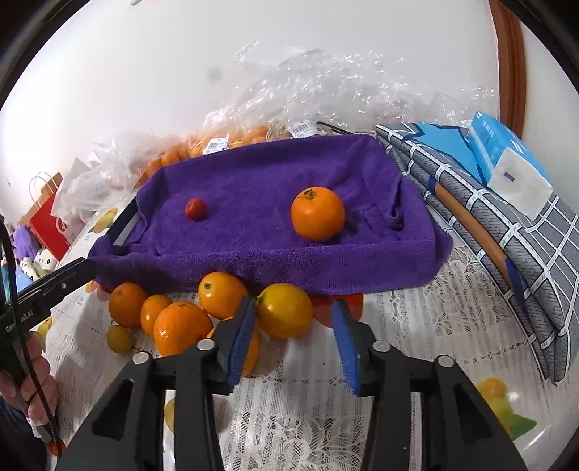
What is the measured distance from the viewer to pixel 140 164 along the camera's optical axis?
0.322m

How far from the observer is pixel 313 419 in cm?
9.4

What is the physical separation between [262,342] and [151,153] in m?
0.408

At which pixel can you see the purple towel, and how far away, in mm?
[253, 206], 230 mm

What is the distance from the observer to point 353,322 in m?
0.090

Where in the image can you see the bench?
(427, 326)

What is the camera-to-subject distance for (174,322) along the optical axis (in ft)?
0.363

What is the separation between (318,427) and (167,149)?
0.499 meters

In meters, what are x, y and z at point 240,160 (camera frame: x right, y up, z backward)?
(-0.076, 0.122, -0.294)

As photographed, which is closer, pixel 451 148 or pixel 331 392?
pixel 331 392

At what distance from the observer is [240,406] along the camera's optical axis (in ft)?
0.340

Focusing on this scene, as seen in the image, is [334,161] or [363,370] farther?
[334,161]

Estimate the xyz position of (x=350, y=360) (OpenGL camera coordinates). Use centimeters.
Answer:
(2.1, -4.1, -7.2)

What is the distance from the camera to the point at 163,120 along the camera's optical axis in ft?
1.336

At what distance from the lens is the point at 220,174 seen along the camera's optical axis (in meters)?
0.299

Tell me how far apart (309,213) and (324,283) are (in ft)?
0.172

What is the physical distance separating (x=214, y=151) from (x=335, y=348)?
1.222ft

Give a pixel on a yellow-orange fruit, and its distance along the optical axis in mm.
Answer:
(284, 310), 107 mm

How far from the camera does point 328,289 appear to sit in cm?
14.3

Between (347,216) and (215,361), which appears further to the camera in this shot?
(347,216)
